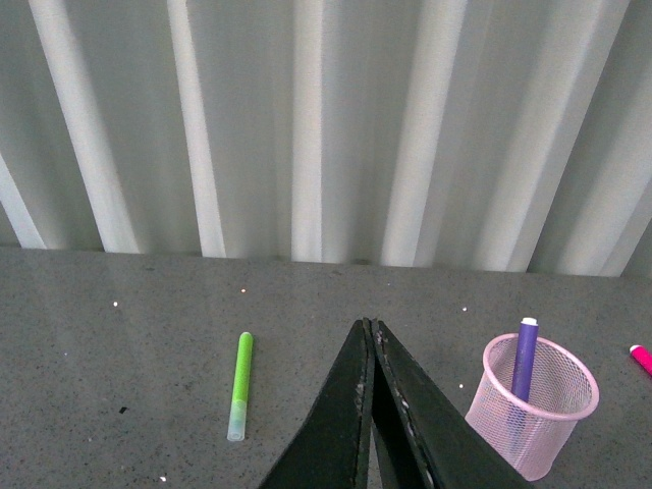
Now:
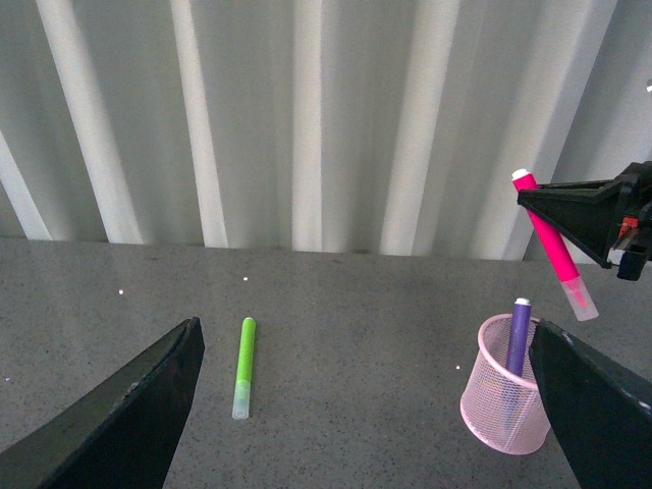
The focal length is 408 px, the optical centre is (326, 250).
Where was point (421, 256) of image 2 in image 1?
[423, 267]
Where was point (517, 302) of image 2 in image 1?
[523, 321]
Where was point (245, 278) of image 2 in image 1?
[242, 290]
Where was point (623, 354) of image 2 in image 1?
[632, 372]
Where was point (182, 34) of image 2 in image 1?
[180, 41]
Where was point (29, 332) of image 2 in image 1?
[19, 346]
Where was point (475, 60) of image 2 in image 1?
[479, 69]
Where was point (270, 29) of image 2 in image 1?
[270, 36]
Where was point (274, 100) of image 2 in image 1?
[274, 108]
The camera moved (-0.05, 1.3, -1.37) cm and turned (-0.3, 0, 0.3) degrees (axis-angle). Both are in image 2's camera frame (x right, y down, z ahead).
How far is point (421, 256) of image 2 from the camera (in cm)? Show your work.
In image 1: (423, 267)
Lens distortion: small
Corrected for the turn = (423, 267) rotated by (0.3, 0, -0.3) degrees = (423, 264)
Disparity in y = 264 - 256 = 8 px, too small to triangulate
Estimated depth ≈ 67.9 cm
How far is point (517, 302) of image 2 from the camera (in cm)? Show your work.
In image 1: (523, 321)
Lens distortion: small
Corrected for the turn = (523, 321) rotated by (0.3, 0, -0.3) degrees = (523, 318)
Disparity in y = 318 - 302 = 16 px
Pixels from centre = 318 - 250 = 68 px
Depth = (focal length × move down - pixels from centre × move ahead) / disparity = (408 × 1.3 - 68 × (-1.37)) / 16 = (530.4 - (-93.16)) / 16 = 623.56 / 16 = 39.0 cm
